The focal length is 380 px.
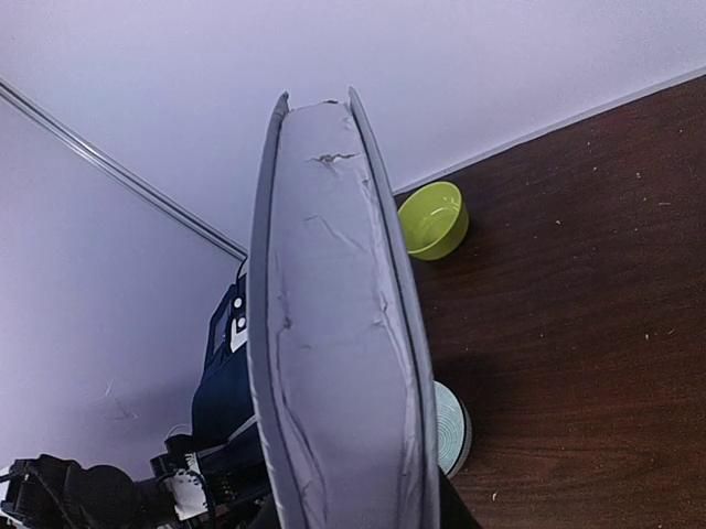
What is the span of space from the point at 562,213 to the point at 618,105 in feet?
0.64

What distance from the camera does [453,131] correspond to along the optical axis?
0.54 m

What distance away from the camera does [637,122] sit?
354 mm

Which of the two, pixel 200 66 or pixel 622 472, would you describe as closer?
pixel 622 472

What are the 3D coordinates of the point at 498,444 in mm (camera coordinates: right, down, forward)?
(130, 170, 304)

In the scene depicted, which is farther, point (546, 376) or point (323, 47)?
point (323, 47)

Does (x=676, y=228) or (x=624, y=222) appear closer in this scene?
(x=676, y=228)

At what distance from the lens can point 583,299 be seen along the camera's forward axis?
319 mm

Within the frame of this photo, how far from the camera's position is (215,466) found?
33.0cm

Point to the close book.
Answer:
[331,331]

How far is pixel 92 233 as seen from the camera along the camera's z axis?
2.391 ft

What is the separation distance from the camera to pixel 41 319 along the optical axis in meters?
0.60

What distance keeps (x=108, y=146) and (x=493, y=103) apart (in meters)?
0.85

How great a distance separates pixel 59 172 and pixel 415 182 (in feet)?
2.71

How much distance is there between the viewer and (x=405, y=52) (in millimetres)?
451

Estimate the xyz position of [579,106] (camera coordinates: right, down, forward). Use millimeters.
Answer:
(315, -222, 436)

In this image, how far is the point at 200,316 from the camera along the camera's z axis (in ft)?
2.92

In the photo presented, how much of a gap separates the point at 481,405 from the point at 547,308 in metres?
0.12
